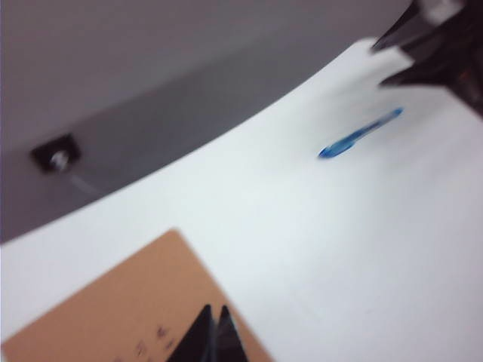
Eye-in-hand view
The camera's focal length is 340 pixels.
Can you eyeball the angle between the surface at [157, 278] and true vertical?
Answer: 89 degrees
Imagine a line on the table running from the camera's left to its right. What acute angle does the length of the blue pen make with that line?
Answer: 33 degrees
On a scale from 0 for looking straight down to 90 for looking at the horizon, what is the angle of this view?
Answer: 29 degrees
